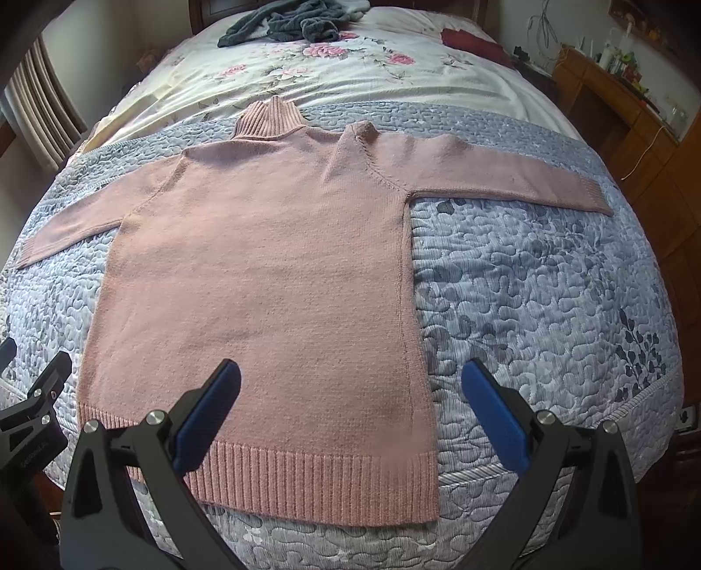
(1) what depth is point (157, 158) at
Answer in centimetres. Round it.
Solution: 41 cm
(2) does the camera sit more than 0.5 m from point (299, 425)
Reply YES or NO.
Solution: NO
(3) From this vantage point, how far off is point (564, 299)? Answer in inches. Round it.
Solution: 11 in
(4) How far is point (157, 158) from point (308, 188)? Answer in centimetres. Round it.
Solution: 38 cm
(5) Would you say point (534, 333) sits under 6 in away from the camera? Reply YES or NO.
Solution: NO
